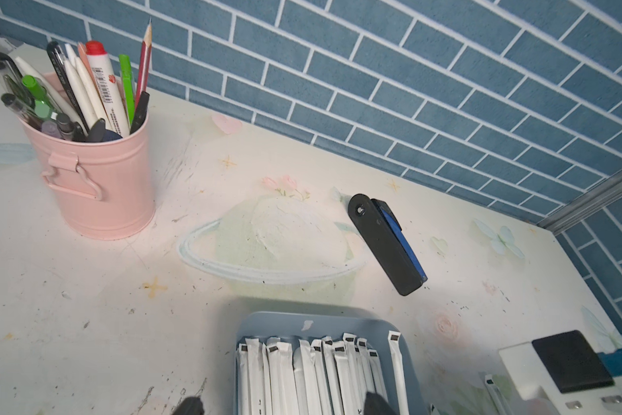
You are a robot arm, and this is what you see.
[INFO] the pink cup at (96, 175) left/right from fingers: Left 15.4 cm
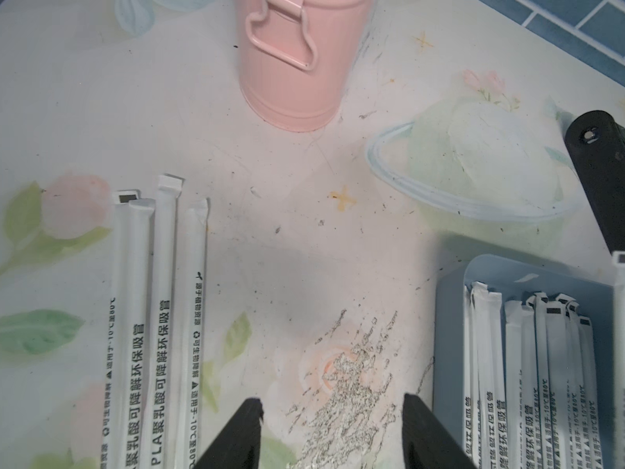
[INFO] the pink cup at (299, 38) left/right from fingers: Left 1.9 cm
